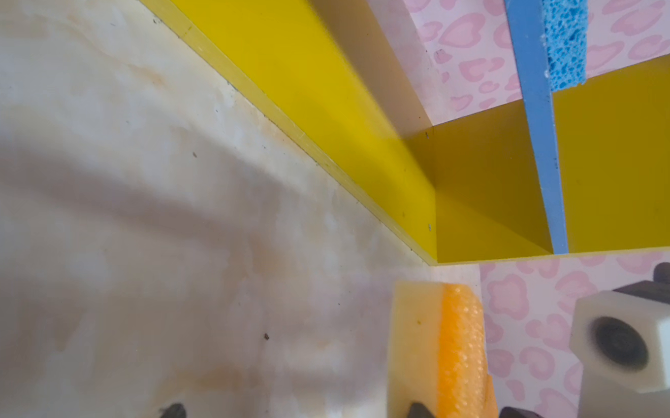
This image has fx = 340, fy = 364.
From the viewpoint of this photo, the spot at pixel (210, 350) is 153 mm away.
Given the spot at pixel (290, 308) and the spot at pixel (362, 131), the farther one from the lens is the spot at pixel (362, 131).
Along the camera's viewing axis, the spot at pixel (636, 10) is 638 mm out.
